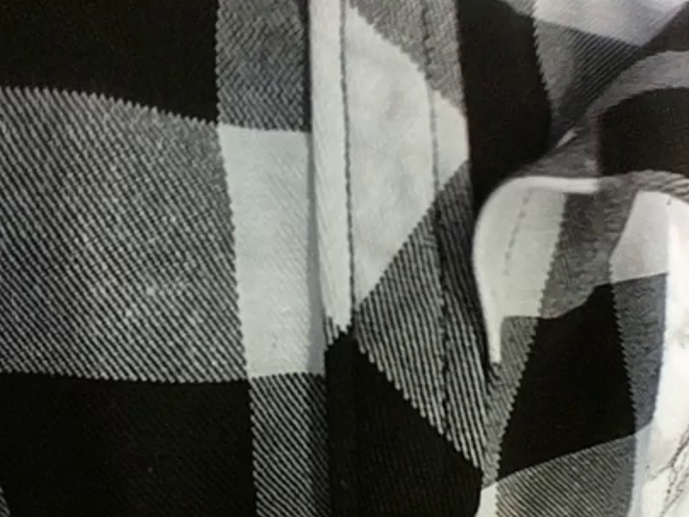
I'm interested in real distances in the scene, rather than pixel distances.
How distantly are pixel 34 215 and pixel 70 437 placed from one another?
3.3 cm

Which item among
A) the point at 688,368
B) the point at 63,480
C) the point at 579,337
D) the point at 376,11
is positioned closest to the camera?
the point at 63,480

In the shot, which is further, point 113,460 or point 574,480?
point 574,480

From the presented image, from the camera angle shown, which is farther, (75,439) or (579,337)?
(579,337)

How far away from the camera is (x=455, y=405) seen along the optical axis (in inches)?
3.94

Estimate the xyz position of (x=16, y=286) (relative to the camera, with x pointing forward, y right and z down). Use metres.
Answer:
(0.072, -0.046, 0.004)

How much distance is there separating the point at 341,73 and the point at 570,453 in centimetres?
9.3

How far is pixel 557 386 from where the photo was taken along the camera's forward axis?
0.12 m

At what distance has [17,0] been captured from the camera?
0.07 m

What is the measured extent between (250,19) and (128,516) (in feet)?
0.27

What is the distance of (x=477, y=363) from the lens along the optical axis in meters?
0.10

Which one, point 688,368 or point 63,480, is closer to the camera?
point 63,480

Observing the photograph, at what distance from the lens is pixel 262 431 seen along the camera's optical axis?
8.7cm

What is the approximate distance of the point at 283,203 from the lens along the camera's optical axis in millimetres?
90

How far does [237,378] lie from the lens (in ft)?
0.28

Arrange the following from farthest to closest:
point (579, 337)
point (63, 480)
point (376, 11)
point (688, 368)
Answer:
1. point (688, 368)
2. point (579, 337)
3. point (376, 11)
4. point (63, 480)

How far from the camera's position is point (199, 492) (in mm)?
84

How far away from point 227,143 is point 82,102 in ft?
0.08

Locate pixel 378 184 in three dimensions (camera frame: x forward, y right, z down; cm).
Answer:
(9.6, 0.6, -1.2)

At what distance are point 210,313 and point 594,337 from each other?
3.38 inches

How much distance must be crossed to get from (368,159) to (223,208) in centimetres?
2.6

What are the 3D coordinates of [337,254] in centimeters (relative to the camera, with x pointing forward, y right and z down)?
(9.3, -0.1, -0.1)

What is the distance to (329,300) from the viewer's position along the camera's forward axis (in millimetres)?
92
